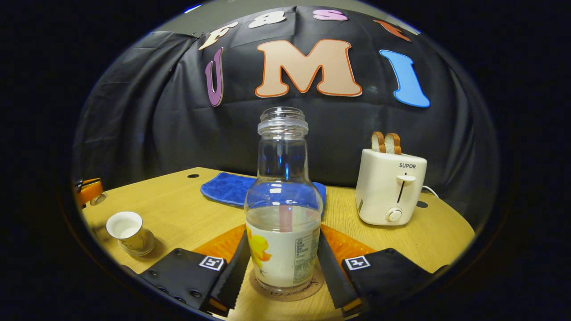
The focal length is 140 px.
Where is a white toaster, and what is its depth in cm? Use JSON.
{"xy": [391, 172], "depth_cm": 19.8}
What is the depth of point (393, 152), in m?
0.265
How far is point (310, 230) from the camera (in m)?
0.095
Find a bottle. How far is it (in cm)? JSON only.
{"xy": [282, 204], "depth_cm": 9.6}
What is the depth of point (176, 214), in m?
0.243
